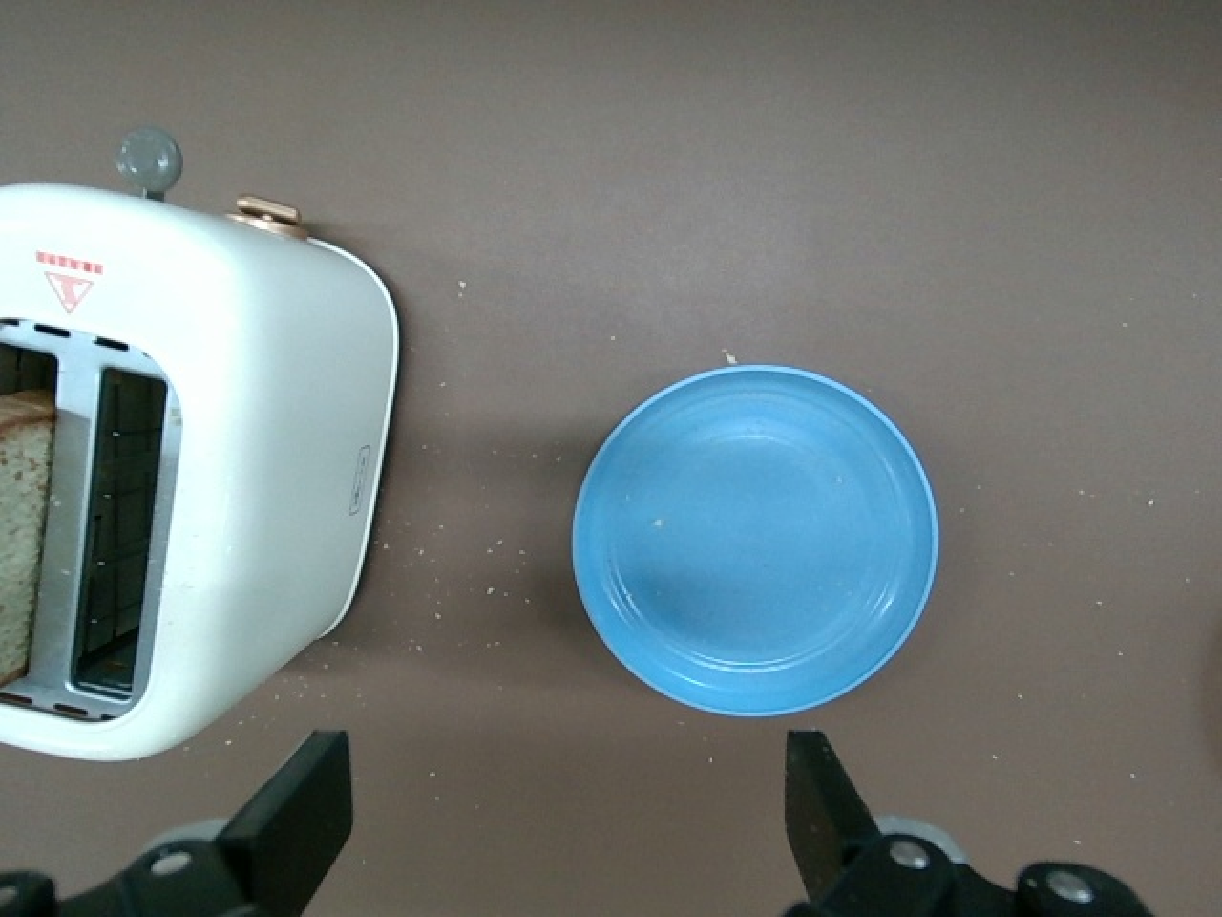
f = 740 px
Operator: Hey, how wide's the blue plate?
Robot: 0.198 meters
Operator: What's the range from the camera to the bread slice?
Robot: 0.265 meters
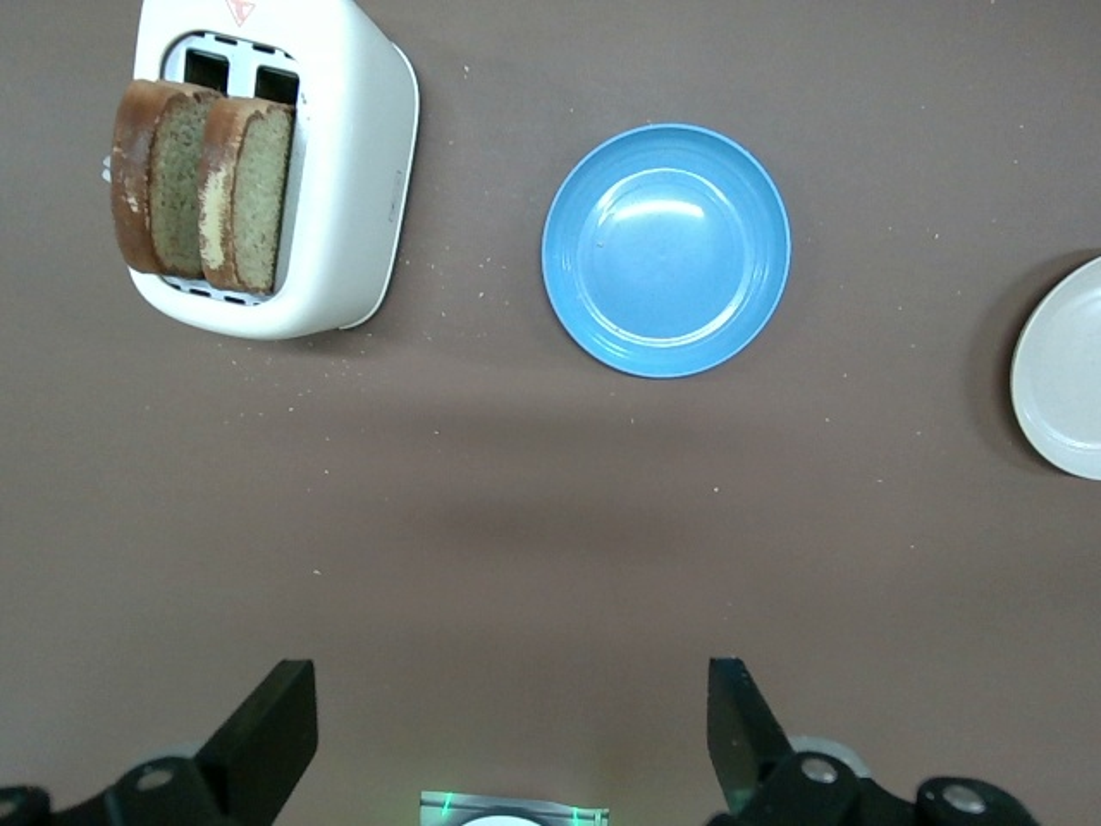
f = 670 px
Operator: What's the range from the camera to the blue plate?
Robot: 0.546 meters
